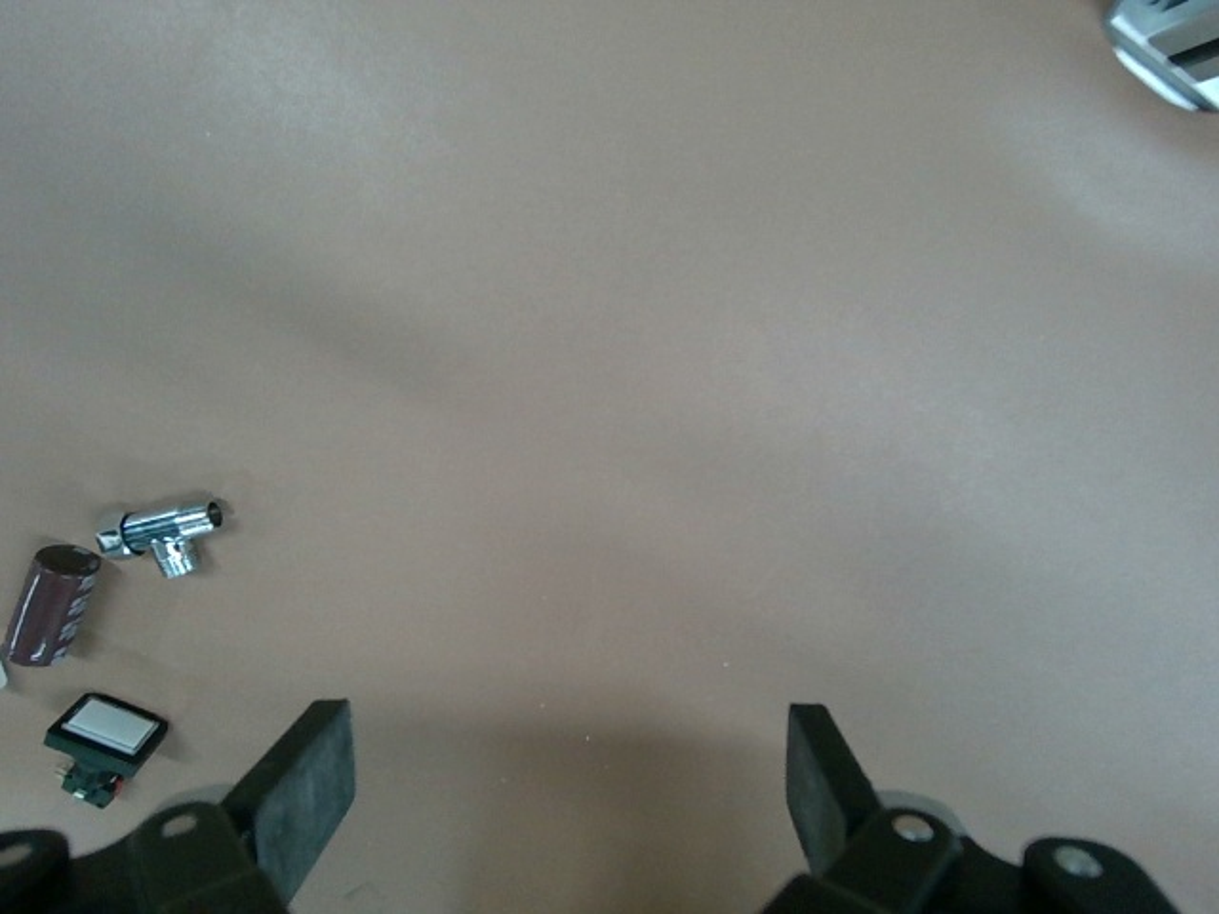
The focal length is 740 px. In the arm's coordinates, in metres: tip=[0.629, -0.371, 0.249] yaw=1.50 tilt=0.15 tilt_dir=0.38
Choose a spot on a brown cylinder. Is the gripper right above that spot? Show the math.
Brown cylinder: at (48, 614)
Going straight down, the gripper lands at: (567, 478)
Gap right in the image ≈ -0.279 m
Gap up in the image ≈ -0.061 m
Image right, in the arm's axes = (cos(yaw), sin(yaw)) = (cos(1.50), sin(1.50)) = (0.071, 0.997)
Image up, in the arm's axes = (-sin(yaw), cos(yaw)) = (-0.997, 0.071)
Move = gap right × image right + gap up × image up = -0.279 × (0.071, 0.997) + (-0.061) × (-0.997, 0.071) = (0.041, -0.282) m
Target = tip + move = (0.629, -0.371) + (0.041, -0.282) = (0.670, -0.653) m
Distance to move = √(0.041² + (-0.282)²) = 0.285 m
Lined up (within 0.02 m)? 0.285 ≥ 0.02, so no
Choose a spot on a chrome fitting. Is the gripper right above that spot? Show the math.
Chrome fitting: at (166, 532)
Going straight down, the gripper lands at: (567, 478)
Gap right in the image ≈ -0.213 m
Gap up in the image ≈ -0.018 m
Image right, in the arm's axes = (cos(yaw), sin(yaw)) = (cos(1.50), sin(1.50)) = (0.071, 0.997)
Image up, in the arm's axes = (-sin(yaw), cos(yaw)) = (-0.997, 0.071)
Move = gap right × image right + gap up × image up = -0.213 × (0.071, 0.997) + (-0.018) × (-0.997, 0.071) = (0.003, -0.214) m
Target = tip + move = (0.629, -0.371) + (0.003, -0.214) = (0.632, -0.585) m
Distance to move = √(0.003² + (-0.214)²) = 0.214 m
Lined up (within 0.02 m)? 0.214 ≥ 0.02, so no
